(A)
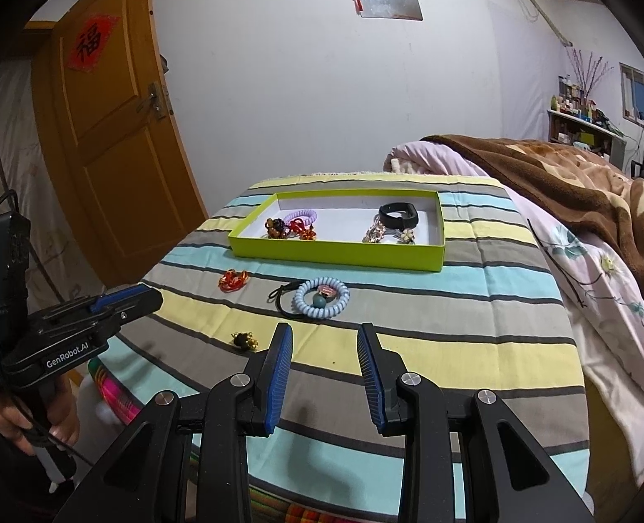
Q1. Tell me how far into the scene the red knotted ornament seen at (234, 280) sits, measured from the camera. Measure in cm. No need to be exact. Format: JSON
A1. {"value_cm": 30}

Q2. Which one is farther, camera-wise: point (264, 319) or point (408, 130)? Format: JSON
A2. {"value": "point (408, 130)"}

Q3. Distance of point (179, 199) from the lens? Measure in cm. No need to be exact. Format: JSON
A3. {"value_cm": 105}

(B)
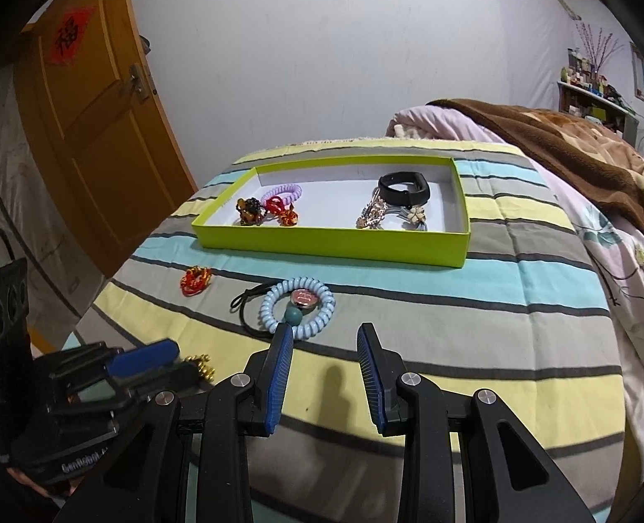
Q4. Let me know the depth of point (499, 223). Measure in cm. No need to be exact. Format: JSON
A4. {"value_cm": 20}

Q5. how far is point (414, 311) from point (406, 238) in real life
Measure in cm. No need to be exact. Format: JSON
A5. {"value_cm": 5}

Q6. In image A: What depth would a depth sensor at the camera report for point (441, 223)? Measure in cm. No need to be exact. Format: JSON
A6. {"value_cm": 29}

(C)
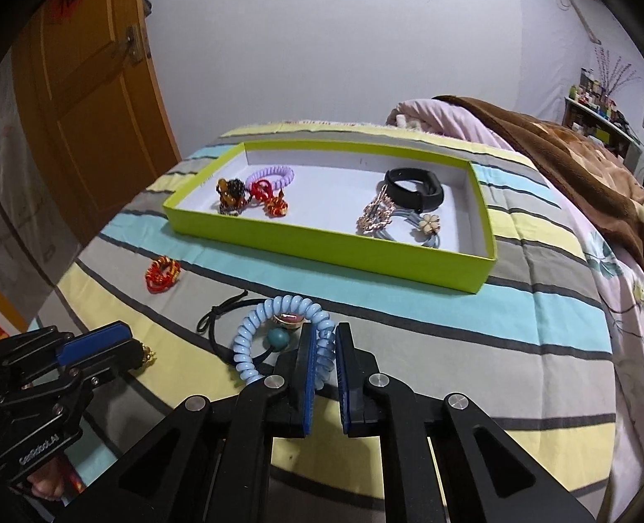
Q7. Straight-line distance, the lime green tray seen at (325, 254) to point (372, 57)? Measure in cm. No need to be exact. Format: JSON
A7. {"value_cm": 128}

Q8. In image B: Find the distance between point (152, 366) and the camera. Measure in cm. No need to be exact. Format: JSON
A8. {"value_cm": 14}

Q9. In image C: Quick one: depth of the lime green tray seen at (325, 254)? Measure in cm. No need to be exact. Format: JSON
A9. {"value_cm": 17}

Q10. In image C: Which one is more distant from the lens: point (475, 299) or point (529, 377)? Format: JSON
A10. {"value": "point (475, 299)"}

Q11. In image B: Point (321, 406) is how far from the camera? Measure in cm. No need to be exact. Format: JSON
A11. {"value_cm": 13}

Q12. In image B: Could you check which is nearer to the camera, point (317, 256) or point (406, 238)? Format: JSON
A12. {"value": "point (406, 238)"}

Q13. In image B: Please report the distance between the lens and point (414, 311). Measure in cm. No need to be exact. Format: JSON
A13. {"value_cm": 16}

